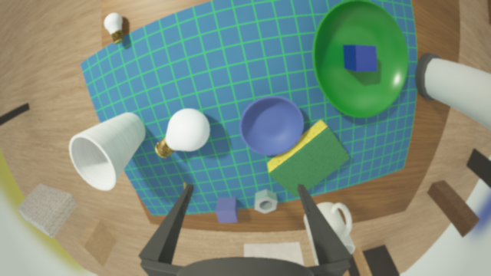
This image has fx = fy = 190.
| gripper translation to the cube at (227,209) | Left 32 mm; down 129 mm; forward 95 mm. |
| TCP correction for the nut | Right 39 mm; down 141 mm. |
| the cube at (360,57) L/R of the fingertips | Right. |
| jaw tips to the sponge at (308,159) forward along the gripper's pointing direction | 91 mm. |
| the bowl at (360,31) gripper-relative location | Right 163 mm; up 167 mm; forward 113 mm. |
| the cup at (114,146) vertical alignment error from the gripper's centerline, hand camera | Up 25 mm. |
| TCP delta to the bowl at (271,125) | Right 37 mm; up 17 mm; forward 118 mm. |
